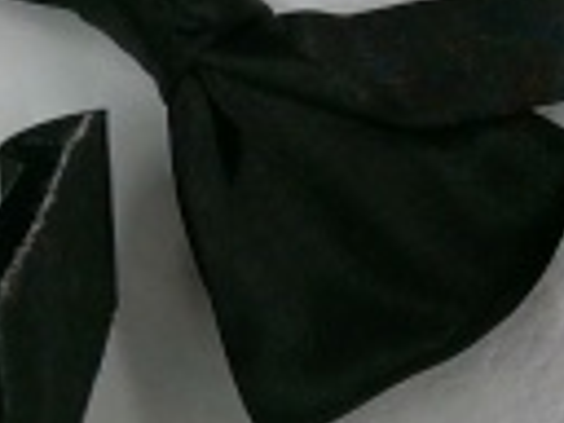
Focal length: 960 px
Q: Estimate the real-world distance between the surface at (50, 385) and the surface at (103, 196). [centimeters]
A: 2.6 centimeters
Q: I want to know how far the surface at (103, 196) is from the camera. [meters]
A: 0.098 meters
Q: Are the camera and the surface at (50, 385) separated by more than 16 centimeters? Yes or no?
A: no
